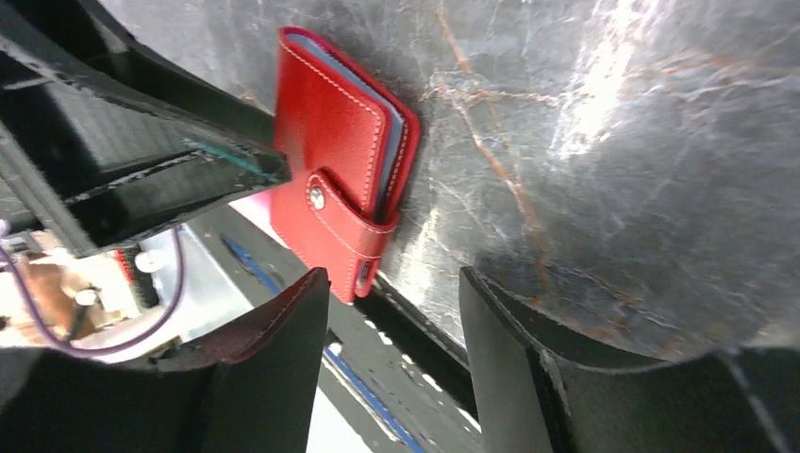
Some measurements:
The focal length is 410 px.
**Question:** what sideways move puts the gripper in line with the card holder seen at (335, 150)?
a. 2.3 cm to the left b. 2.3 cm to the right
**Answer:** a.

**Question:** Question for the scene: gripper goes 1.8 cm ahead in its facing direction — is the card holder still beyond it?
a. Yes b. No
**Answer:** a.

